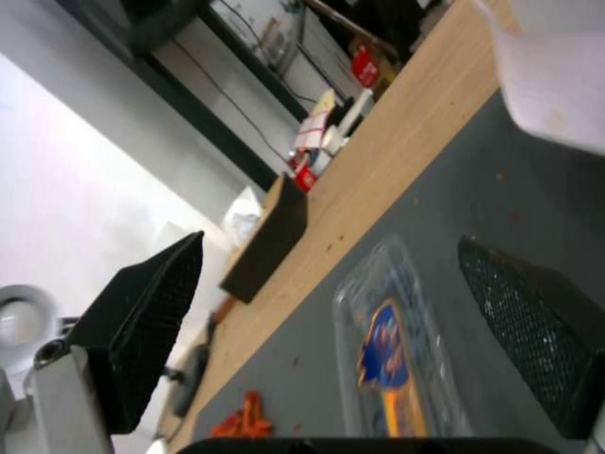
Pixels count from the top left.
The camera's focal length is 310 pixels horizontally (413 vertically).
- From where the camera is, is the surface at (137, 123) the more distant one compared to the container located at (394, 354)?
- yes
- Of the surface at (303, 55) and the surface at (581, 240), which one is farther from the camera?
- Looks like the surface at (303, 55).
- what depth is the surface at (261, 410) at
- Maybe 45.5 cm.
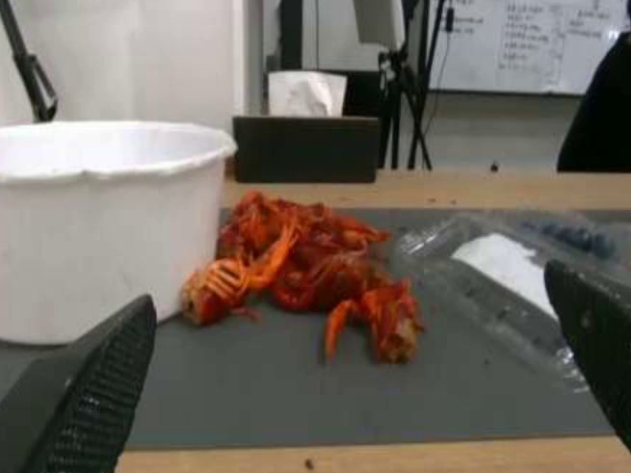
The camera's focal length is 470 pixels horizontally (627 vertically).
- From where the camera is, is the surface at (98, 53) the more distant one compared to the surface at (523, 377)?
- yes
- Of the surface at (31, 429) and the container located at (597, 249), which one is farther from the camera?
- Looks like the container located at (597, 249).
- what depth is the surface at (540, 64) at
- Maybe 276.5 cm.
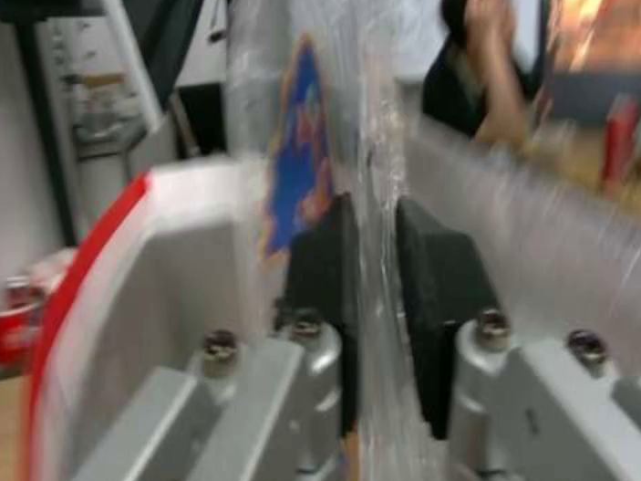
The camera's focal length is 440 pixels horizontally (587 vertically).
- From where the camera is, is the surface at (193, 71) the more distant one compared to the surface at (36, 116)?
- yes
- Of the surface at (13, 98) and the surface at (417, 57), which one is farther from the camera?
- Looks like the surface at (417, 57).
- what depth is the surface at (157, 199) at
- Maybe 26.0 cm.
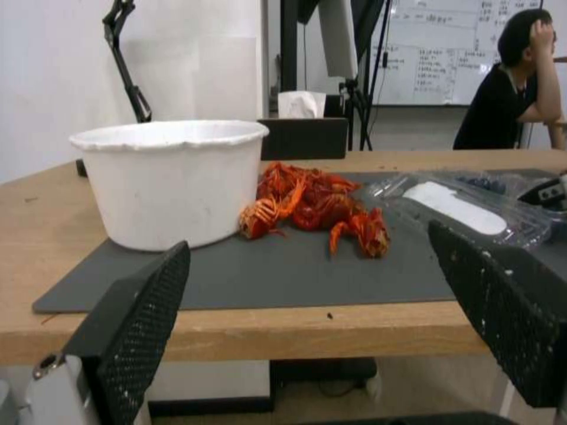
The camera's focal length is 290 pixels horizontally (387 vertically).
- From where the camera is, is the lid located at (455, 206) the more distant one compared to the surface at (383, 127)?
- no
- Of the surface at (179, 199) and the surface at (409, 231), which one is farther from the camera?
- Looks like the surface at (409, 231).
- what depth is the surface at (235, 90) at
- Maybe 77.3 cm.
